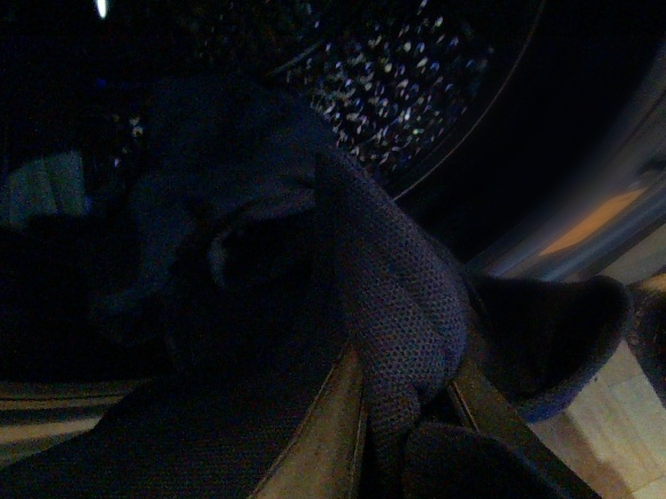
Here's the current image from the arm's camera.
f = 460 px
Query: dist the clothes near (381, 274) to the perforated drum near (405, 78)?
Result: around 0.484 meters
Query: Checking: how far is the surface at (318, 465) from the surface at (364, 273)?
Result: around 0.032 meters
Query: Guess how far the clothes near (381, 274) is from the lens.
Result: around 0.078 meters
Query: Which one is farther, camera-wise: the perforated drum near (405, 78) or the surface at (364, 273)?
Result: the perforated drum near (405, 78)
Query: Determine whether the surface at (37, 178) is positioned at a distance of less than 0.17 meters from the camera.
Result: no
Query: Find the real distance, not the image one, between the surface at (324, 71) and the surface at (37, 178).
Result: around 0.325 meters
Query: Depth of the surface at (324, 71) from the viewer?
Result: around 0.552 meters
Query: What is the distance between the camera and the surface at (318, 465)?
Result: around 0.061 meters
